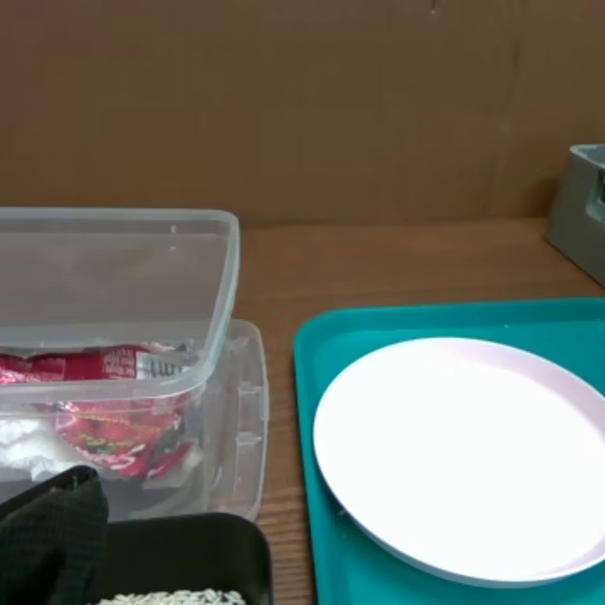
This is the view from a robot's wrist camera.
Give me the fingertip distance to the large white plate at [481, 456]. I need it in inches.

9.5 inches.

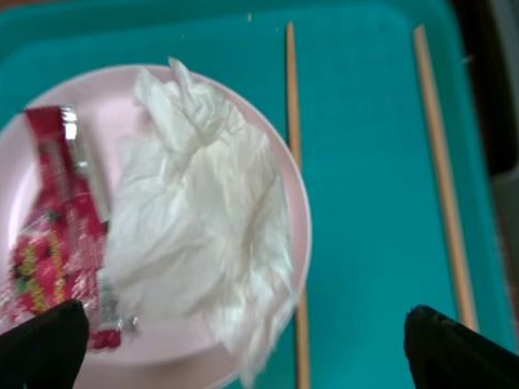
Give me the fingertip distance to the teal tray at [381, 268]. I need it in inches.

6.0 inches.

